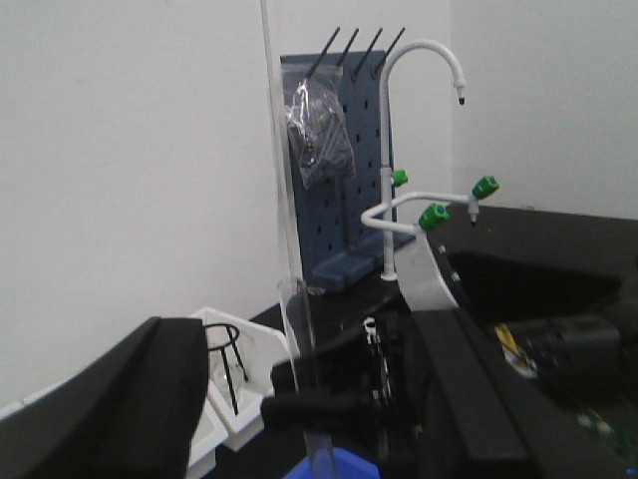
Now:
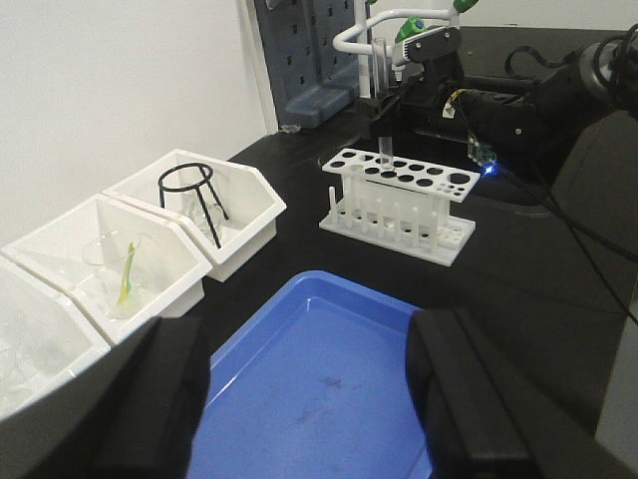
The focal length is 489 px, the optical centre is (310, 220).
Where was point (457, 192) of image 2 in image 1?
hidden
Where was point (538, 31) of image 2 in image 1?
[554, 215]
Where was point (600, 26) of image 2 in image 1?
[613, 215]
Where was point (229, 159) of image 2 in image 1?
[254, 318]
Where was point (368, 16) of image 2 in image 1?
[393, 196]
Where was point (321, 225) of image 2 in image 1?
hidden
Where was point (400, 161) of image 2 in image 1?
hidden
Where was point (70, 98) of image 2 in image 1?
[119, 255]
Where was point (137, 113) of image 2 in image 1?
[176, 270]
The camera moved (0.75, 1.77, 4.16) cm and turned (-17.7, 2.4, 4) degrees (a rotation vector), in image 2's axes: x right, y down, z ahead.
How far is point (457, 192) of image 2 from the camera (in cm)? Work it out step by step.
Match in image 1: hidden, so can't triangulate
Estimated depth ≈ 65.3 cm
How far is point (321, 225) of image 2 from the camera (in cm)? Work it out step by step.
Match in image 1: hidden, so can't triangulate
Estimated depth ≈ 78.8 cm
